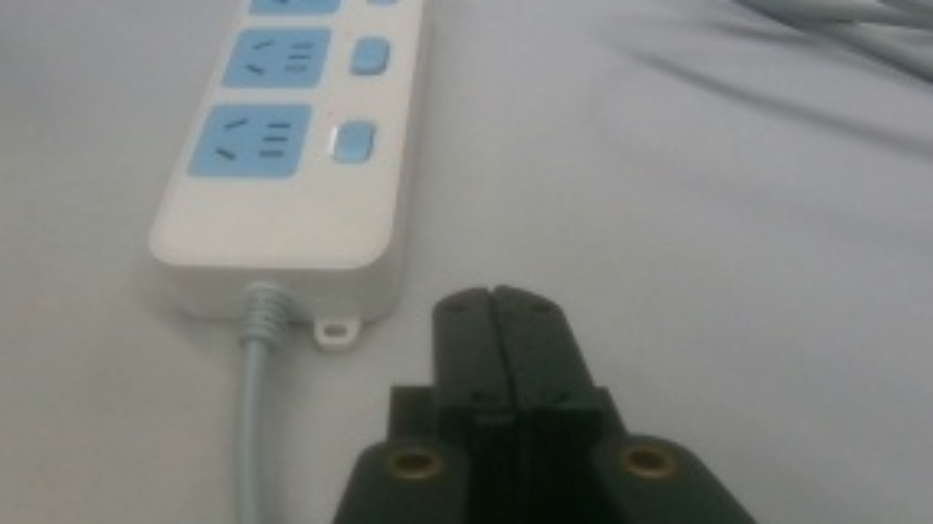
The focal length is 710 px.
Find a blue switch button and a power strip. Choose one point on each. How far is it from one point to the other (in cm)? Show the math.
Blue switch button: at (355, 142), depth ≈ 22.2 cm
Power strip: at (283, 207), depth ≈ 20.7 cm
Difference in the image plane ≈ 3.0 cm
Depth difference = 22.2 - 20.7 = 1.5 cm
Straight-line distance = √(difference in the image plane² + depth difference²) = √(3.0² + 1.5²) = 3.4 cm
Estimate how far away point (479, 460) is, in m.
0.081
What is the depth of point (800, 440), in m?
0.189
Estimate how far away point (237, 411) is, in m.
0.199
